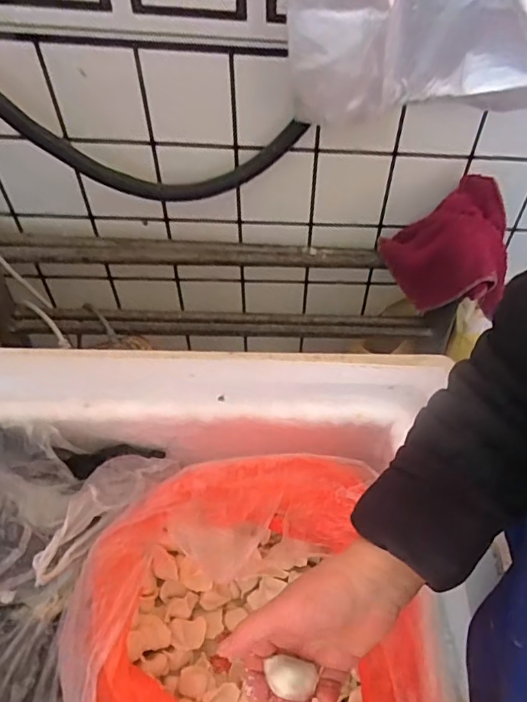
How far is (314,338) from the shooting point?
780 millimetres

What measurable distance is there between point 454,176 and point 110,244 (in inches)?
17.42

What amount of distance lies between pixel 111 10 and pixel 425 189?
1.253 feet

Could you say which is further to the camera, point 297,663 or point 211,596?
point 211,596

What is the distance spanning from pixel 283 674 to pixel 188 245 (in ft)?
1.87

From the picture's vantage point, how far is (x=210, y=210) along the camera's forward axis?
77.0 centimetres

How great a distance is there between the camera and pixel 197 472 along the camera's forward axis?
0.45 m

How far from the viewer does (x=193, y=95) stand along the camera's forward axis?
681mm

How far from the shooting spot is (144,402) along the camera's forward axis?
0.58 meters

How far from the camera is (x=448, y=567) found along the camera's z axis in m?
0.32

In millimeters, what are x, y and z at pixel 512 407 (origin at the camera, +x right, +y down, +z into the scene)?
(166, 42, 342)

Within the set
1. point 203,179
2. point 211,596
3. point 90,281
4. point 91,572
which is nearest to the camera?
point 91,572

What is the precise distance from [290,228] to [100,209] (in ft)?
0.79

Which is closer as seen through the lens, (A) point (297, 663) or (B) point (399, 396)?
(A) point (297, 663)

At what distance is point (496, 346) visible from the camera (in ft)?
1.19

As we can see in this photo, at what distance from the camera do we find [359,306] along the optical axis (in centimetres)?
88.4

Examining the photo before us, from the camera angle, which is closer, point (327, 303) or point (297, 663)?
point (297, 663)

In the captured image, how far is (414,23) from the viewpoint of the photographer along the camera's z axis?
0.61m

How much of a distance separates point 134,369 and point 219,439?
11.6 cm

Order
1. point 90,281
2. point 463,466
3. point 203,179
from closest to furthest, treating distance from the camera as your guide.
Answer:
point 463,466
point 203,179
point 90,281

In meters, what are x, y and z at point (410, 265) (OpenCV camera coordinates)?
(0.193, -0.088, 0.722)

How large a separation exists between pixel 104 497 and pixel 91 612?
0.17 metres

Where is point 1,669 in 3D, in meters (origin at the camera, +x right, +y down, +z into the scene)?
(-0.279, 0.343, 0.521)
